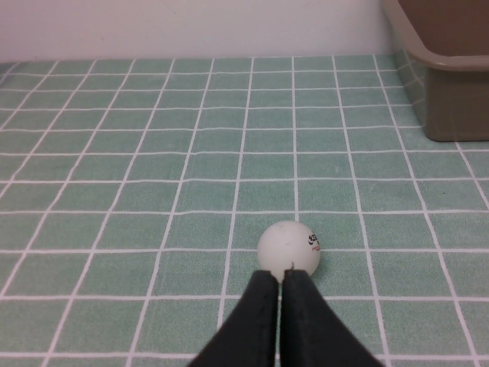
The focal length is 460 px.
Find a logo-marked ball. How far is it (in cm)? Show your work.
Position in the image: (289, 251)
Edges: (257, 258), (319, 241)
Span in the image = √((319 − 257)² + (258 − 241)²) = 64 px
True span ≈ 3.9 cm
Distance from the camera = focal length × true span / span in the image = 460 × 3.9 / 64 = 28.0 cm
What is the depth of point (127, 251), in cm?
30.8
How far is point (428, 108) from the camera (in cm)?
36.7
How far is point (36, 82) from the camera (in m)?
0.50
